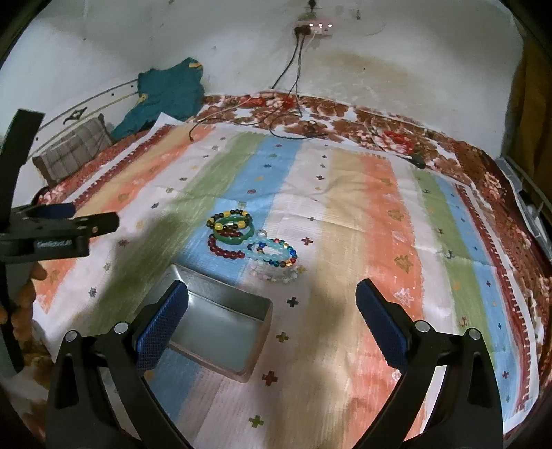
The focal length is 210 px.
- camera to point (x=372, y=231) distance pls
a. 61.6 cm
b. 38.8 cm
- b
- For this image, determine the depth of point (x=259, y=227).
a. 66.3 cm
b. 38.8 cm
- b
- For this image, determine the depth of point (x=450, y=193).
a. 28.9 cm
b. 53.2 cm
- b
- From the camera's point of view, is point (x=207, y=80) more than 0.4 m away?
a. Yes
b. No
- a
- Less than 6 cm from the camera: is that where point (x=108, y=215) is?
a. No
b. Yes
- a
